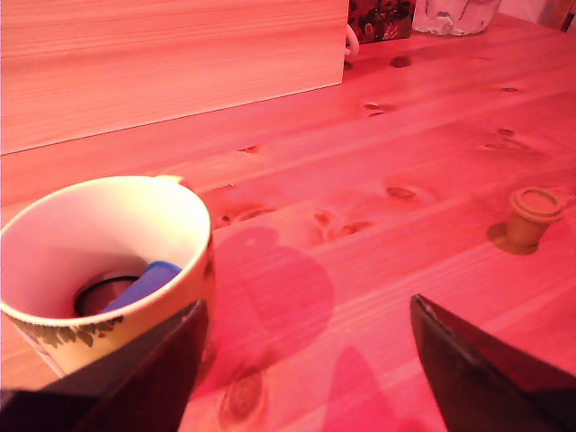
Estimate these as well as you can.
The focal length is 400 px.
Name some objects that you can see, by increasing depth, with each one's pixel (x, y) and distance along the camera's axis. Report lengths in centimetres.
1. blue plastic object: [157, 274], 18.0 cm
2. white mug: [75, 235], 19.2 cm
3. black ring: [78, 302], 20.0 cm
4. wooden box: [71, 69], 33.9 cm
5. white mug: [353, 49], 49.7 cm
6. dark red patterned box: [372, 21], 55.5 cm
7. clear glass bowl: [438, 17], 59.2 cm

